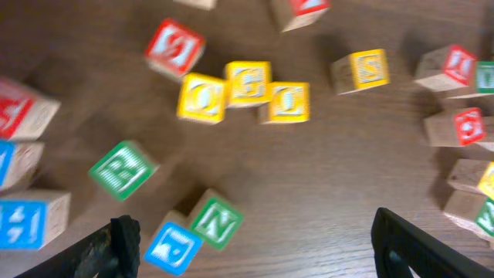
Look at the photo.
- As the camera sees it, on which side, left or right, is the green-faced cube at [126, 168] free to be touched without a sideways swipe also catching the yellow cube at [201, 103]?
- Left.
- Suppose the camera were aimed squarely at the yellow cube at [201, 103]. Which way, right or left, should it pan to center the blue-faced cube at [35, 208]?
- Left.
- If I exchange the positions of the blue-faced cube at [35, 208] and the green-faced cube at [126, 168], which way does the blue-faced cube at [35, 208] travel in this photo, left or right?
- Right.
